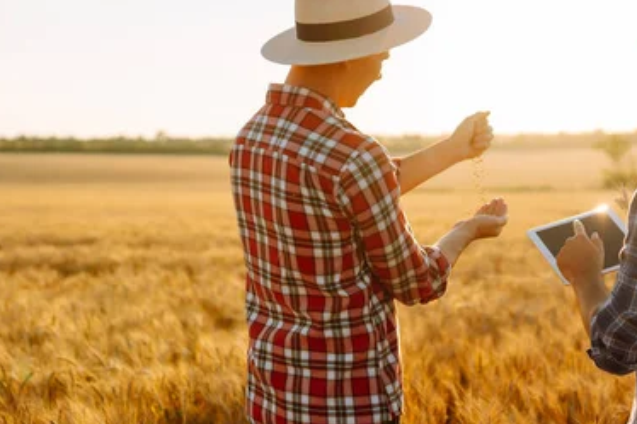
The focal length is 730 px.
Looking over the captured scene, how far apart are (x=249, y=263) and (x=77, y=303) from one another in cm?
443

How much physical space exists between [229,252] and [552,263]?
834 centimetres

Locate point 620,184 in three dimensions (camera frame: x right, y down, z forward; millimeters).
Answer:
(873, -79, 2073)

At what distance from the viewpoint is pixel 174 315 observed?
537 centimetres

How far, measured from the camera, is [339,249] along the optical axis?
69.9 inches

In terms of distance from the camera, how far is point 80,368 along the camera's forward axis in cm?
367

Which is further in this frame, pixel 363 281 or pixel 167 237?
pixel 167 237

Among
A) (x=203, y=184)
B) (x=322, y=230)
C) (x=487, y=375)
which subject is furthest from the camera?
(x=203, y=184)

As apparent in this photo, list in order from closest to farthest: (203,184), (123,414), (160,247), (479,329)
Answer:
(123,414), (479,329), (160,247), (203,184)

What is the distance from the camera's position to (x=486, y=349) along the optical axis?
4.16 metres

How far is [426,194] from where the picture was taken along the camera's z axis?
33811 millimetres

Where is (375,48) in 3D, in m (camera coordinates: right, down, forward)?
(0.15, -0.42, 1.84)

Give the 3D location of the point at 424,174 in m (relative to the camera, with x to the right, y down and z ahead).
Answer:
(0.32, -0.11, 2.20)

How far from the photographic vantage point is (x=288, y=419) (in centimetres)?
189

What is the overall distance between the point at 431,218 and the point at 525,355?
13.1 metres

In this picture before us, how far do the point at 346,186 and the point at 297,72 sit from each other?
0.39 metres

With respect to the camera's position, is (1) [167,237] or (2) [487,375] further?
(1) [167,237]

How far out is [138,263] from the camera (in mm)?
9505

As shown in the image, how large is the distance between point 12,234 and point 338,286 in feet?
42.2

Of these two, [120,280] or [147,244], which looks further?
[147,244]

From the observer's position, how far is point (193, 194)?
34.2m

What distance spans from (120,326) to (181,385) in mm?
2055

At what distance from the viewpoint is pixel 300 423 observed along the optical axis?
1.87 metres
